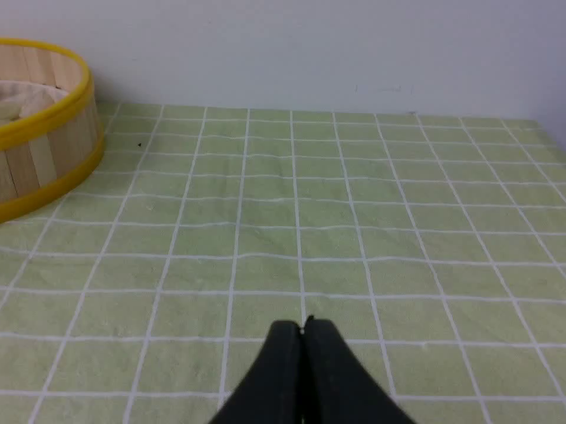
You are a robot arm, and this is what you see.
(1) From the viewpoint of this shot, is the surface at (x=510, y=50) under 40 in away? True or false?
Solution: True.
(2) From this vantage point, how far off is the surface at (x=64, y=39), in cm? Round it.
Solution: 57 cm.
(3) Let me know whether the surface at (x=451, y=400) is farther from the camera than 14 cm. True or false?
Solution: True.
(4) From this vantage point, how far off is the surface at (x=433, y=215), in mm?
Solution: 451 mm.
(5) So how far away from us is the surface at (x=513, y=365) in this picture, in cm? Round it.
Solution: 32 cm.
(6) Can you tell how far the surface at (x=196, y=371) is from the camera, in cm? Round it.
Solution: 30 cm.
